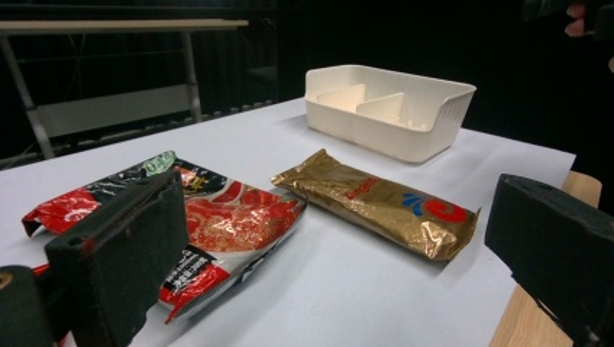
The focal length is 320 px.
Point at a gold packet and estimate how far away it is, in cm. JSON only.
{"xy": [425, 223], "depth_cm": 27.2}
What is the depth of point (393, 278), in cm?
24.7
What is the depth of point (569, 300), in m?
0.064
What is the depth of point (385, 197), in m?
0.305
